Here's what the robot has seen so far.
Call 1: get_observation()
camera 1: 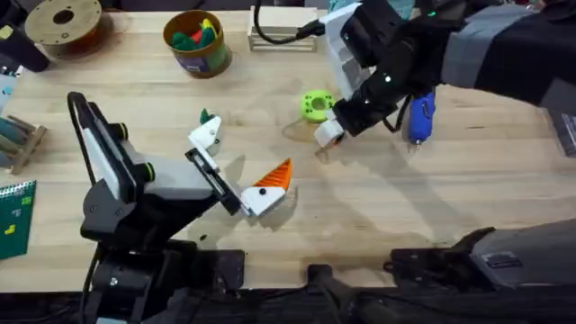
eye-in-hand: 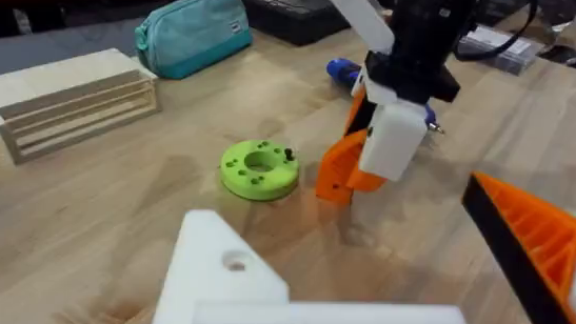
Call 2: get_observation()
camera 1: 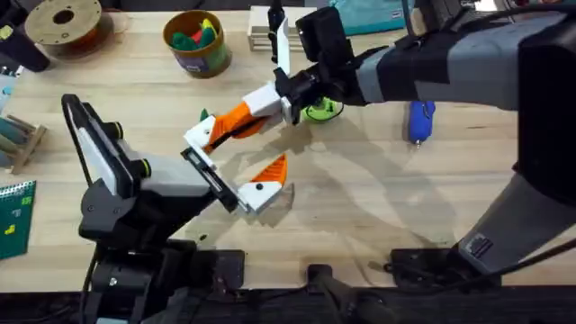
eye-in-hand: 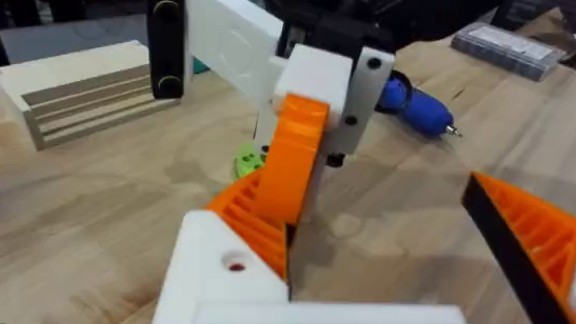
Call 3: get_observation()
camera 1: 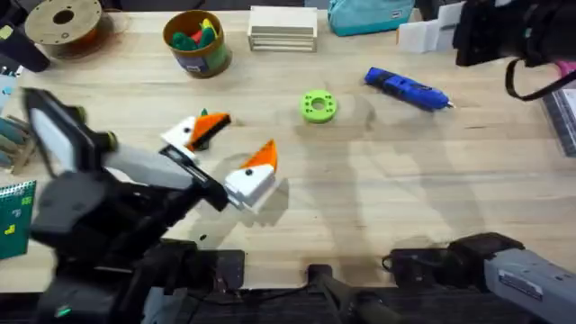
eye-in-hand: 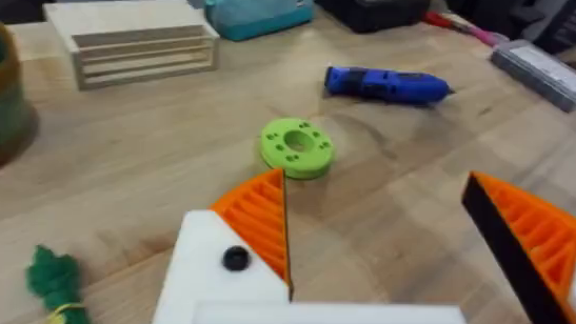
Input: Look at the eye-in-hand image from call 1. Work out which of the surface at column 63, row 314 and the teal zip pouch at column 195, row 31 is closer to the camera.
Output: surface at column 63, row 314
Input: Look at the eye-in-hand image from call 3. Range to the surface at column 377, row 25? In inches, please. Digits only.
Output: 30.3
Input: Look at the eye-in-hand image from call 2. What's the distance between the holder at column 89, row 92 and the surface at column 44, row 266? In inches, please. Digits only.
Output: 8.9
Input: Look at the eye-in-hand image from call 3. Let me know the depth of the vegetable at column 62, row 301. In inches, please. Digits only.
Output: 10.6
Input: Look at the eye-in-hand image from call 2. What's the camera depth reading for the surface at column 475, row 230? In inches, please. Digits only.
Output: 16.0
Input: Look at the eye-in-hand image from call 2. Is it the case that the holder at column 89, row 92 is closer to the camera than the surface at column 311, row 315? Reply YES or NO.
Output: NO
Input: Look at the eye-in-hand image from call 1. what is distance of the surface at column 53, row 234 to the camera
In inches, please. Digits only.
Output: 13.8
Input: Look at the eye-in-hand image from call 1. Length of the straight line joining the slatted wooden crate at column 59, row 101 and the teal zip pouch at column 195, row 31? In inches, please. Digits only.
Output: 9.6
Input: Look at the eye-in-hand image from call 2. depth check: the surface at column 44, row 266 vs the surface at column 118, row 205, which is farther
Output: surface at column 118, row 205
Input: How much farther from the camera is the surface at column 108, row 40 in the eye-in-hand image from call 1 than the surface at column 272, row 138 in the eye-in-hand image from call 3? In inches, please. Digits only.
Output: 38.1
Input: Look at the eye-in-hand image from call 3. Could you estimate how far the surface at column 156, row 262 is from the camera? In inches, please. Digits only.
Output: 12.9
